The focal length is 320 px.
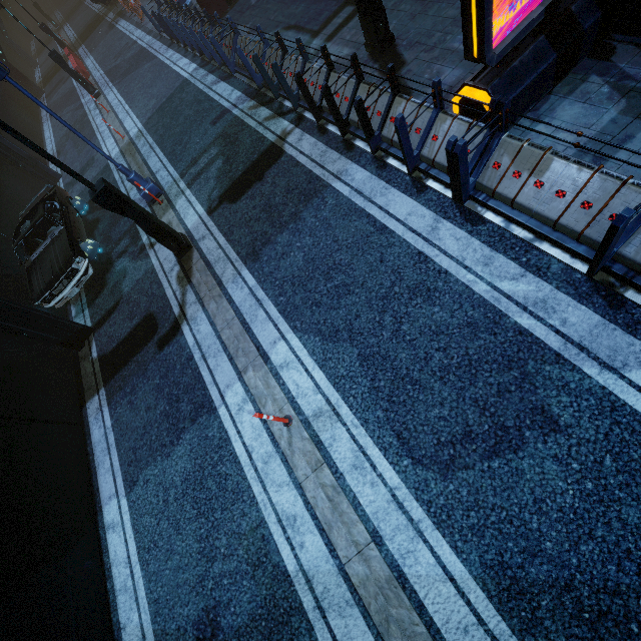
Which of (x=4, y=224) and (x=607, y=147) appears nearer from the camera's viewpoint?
(x=607, y=147)

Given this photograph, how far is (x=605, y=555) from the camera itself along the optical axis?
3496 millimetres

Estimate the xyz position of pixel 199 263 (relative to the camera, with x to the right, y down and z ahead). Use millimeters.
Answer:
(-3242, -1520, 8609)

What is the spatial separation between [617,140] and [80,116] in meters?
25.4

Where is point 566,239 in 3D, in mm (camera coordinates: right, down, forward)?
(3572, -1171, 4656)

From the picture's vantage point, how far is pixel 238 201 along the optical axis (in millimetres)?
8875

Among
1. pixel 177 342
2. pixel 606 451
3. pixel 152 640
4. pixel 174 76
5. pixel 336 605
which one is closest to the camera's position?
pixel 606 451

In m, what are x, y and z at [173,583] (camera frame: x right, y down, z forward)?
(-2.57, 4.61, 5.62)

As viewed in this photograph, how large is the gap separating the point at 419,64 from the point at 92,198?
8152mm

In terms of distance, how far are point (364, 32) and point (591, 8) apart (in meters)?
5.10

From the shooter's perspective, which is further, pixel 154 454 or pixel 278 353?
pixel 154 454

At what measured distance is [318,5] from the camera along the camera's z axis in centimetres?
1094

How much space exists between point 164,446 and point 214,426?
4.53 feet

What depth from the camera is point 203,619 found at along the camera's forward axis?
5164mm

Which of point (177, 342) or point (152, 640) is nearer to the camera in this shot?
point (152, 640)

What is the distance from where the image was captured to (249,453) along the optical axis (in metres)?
5.89

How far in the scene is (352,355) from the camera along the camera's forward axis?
18.7ft

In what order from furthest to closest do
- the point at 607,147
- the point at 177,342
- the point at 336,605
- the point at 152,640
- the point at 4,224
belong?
the point at 4,224 → the point at 177,342 → the point at 152,640 → the point at 607,147 → the point at 336,605

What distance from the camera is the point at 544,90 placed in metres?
5.61

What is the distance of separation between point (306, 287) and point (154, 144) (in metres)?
10.9

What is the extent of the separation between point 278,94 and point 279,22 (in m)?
4.54

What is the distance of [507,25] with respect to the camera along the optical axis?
505cm

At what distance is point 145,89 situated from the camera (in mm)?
15680
